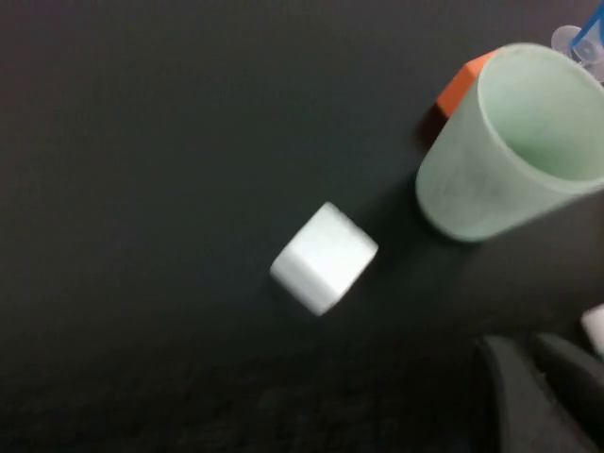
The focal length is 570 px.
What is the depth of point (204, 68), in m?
0.35
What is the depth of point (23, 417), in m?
0.24
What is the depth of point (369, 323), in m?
0.30
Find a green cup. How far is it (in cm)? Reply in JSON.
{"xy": [500, 160], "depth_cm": 26.1}
